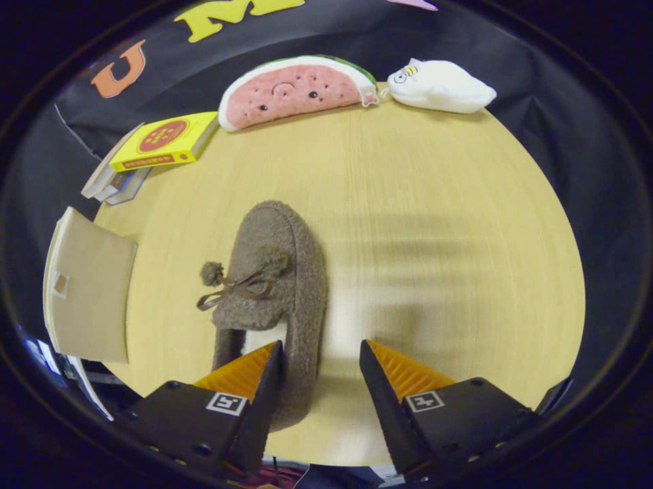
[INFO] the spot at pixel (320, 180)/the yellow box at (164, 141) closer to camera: the spot at pixel (320, 180)
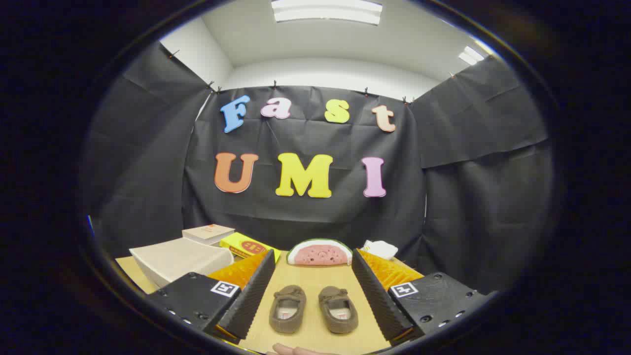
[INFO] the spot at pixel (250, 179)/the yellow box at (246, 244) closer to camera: the yellow box at (246, 244)
